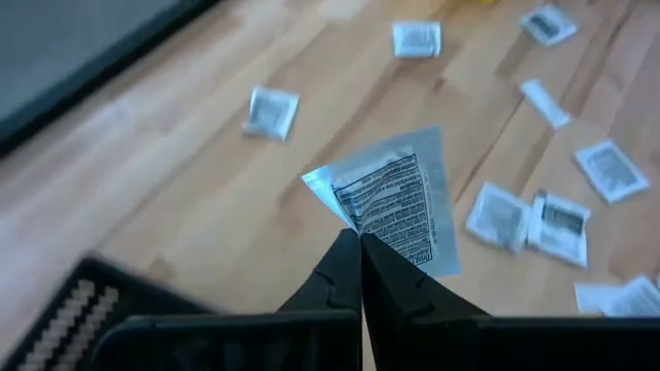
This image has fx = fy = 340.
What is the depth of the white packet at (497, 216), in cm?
29.3
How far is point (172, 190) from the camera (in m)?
0.303
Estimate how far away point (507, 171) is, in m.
0.319
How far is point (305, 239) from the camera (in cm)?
28.7
